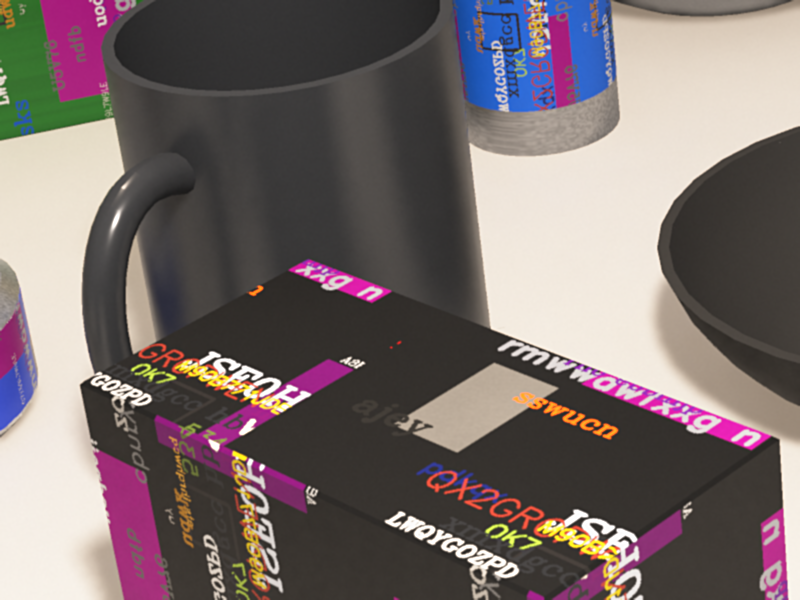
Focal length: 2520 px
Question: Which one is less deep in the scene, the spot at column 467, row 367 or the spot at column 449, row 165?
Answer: The spot at column 467, row 367

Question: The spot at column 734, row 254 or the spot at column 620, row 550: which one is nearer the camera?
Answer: The spot at column 620, row 550

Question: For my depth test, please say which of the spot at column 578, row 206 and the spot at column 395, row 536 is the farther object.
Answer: The spot at column 578, row 206

